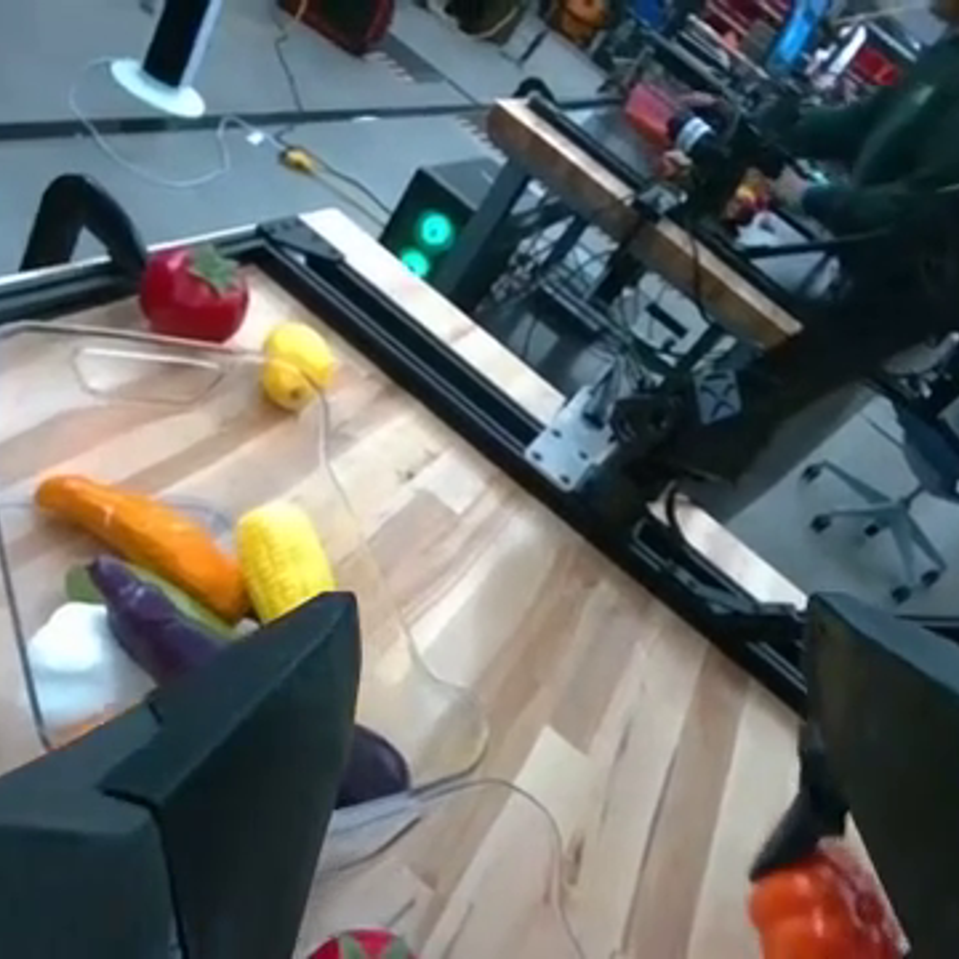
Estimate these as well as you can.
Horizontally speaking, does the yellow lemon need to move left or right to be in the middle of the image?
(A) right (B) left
A

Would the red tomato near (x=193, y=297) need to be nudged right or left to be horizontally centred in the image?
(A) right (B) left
A

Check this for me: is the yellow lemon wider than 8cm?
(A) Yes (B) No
B

